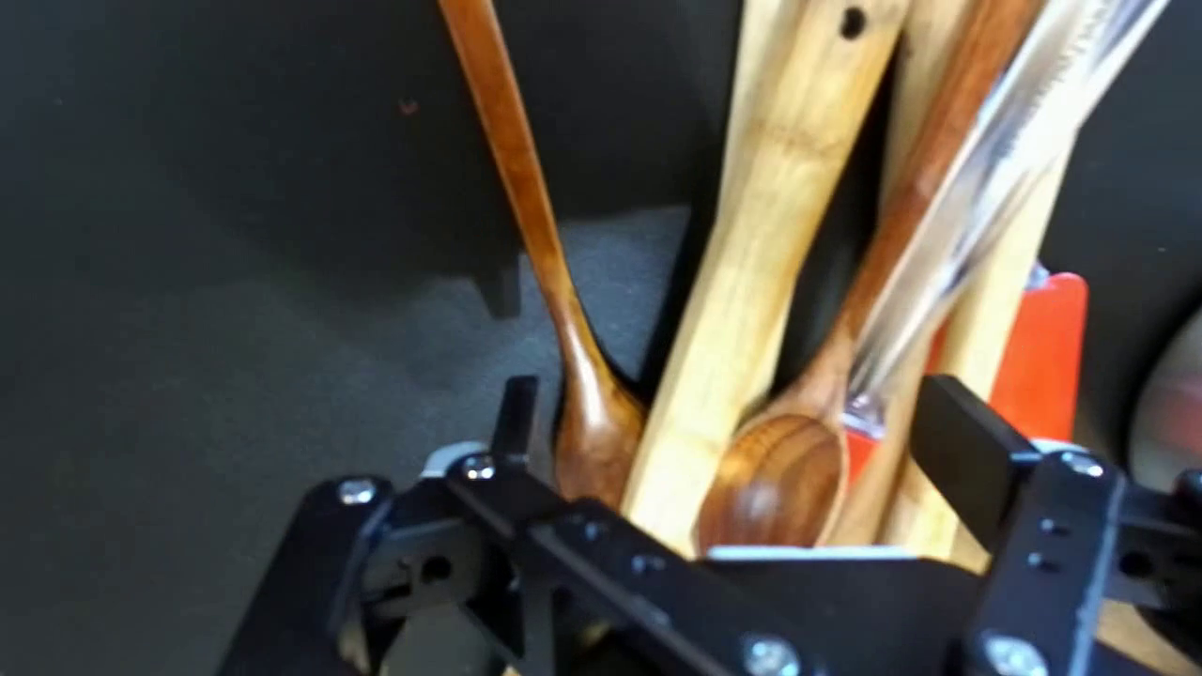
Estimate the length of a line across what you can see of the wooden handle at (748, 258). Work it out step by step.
True size ≈ 2.4 cm
Endpoints: (708, 244), (795, 276)
Size in the image = √((795 - 708)² + (276 - 244)²) = 93 px
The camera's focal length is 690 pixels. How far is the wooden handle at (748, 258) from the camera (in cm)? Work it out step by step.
Distance = focal length · true size / size in the image = 690 · 2.4 / 93 = 17.8 cm
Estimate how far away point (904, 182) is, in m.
0.167
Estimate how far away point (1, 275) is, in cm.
16.8
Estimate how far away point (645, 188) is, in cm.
18.8
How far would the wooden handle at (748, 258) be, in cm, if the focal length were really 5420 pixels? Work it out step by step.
Distance = focal length · true size / size in the image = 5420 · 2.4 / 93 = 139.9 cm
